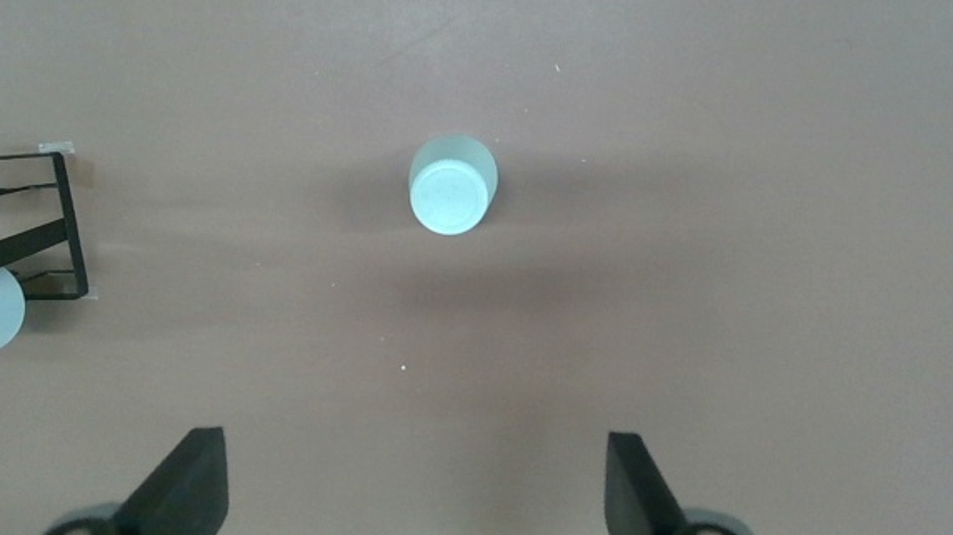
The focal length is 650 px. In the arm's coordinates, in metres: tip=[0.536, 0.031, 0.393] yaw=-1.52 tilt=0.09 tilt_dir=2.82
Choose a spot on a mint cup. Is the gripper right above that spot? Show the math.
Mint cup: pixel (452, 185)
Where the gripper would land: (460, 209)
Offset right in the image ≈ -0.005 m
Offset up in the image ≈ 0.018 m
Image right, in the arm's axes = (cos(yaw), sin(yaw)) = (cos(-1.52), sin(-1.52)) = (0.051, -0.999)
Image up, in the arm's axes = (-sin(yaw), cos(yaw)) = (0.999, 0.051)
Move = offset right · image right + offset up · image up = -0.005 · (0.051, -0.999) + 0.018 · (0.999, 0.051) = (0.018, 0.006) m
Goal = tip + move = (0.536, 0.031) + (0.018, 0.006) = (0.554, 0.037) m
Distance to move = √(0.018² + 0.006²) = 0.019 m
Lined up (within 0.02 m)? 0.019 < 0.02, so yes
